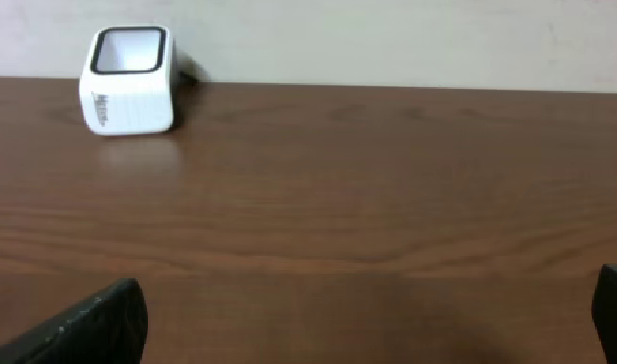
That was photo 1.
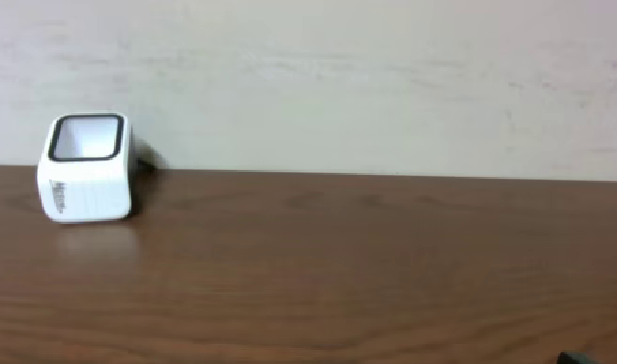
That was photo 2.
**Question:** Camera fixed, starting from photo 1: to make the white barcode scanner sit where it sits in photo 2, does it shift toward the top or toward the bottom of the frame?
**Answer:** Toward the bottom.

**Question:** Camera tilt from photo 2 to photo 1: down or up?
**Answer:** Down.

